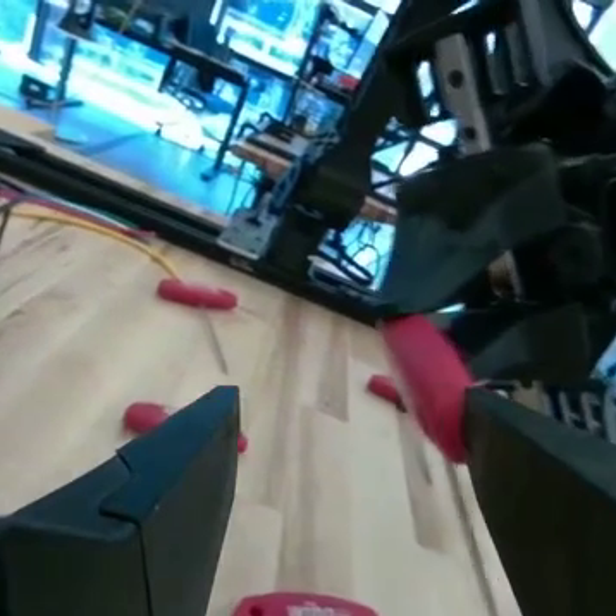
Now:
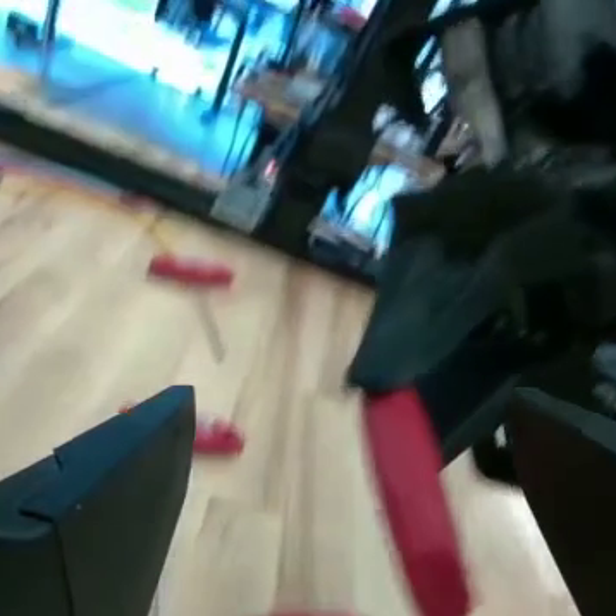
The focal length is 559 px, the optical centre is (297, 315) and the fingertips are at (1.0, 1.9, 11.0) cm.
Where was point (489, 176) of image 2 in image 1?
[484, 154]
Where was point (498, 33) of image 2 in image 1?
[481, 47]
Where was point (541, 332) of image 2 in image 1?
[533, 301]
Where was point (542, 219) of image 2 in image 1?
[533, 180]
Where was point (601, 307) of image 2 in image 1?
[586, 268]
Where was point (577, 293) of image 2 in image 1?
[563, 254]
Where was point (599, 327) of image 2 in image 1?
[586, 286]
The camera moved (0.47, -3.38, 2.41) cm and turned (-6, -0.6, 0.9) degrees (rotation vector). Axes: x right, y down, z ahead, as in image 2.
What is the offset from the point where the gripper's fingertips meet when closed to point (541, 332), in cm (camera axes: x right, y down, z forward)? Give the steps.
Match in image 1: (533, 301)
Lens distortion: small
With the camera's turn undone = (533, 301) rotated by (6, 0.6, -0.9) degrees = (541, 238)
Disparity in y = 238 - 332 = -94 px
Pixels from centre = 238 - 315 = -77 px
Depth = (focal length * move down - pixels from centre * move ahead) / disparity = (559 * (-3.38) - (-77) * 2.41) / (-94) = (-1889.42 - (-185.57)) / (-94) = -1703.85 / (-94) = 18.1 cm
Right of the camera = (x - centre x) * depth / focal length = (541 - 297) * 18.1 / 559 = 7.9 cm
Down from the camera = (y - centre y) * depth / focal length = (332 - 315) * 18.1 / 559 = 0.6 cm
Offset = (right, down, depth) - fingertips = (7.9, 0.6, 18.1) - (1.0, 1.9, 11.0) = (6.9, -1.3, 7.1) cm
Is that point where the fingertips would close? no
